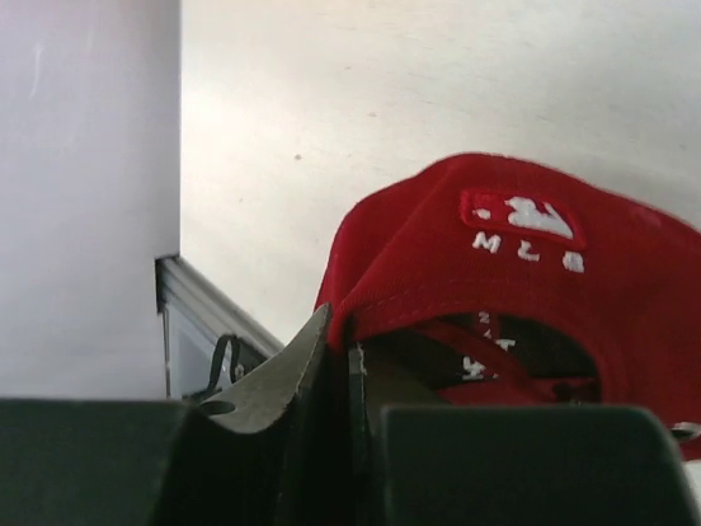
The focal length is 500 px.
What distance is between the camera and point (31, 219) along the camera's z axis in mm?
624

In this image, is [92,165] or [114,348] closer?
[92,165]

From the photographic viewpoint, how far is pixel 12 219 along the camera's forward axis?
610 millimetres

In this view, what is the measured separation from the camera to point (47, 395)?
730 millimetres

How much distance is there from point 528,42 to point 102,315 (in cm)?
68.3

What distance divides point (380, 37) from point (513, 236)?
0.302 meters

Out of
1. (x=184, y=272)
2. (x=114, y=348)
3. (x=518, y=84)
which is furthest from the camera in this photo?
(x=114, y=348)

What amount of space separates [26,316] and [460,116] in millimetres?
630

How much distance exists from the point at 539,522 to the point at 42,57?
2.263ft

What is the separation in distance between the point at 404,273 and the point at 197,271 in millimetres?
620

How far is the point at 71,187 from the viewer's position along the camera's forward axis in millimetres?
640

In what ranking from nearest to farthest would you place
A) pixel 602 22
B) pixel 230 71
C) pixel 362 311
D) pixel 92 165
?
pixel 362 311
pixel 602 22
pixel 230 71
pixel 92 165

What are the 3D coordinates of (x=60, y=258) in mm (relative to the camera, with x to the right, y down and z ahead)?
(-385, -6, 666)

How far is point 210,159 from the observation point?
603 mm

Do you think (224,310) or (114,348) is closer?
(224,310)

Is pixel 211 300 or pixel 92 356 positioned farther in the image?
pixel 92 356

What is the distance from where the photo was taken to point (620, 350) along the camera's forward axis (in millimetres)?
110

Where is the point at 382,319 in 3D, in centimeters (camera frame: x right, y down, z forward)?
(0.7, 1.2, 10.9)

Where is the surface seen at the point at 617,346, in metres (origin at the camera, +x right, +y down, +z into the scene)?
(0.060, 0.019, 0.110)

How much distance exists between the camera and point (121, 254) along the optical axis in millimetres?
721

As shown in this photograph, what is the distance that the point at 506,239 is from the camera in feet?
0.384

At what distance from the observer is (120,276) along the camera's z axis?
2.403ft

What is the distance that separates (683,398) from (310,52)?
0.403 meters
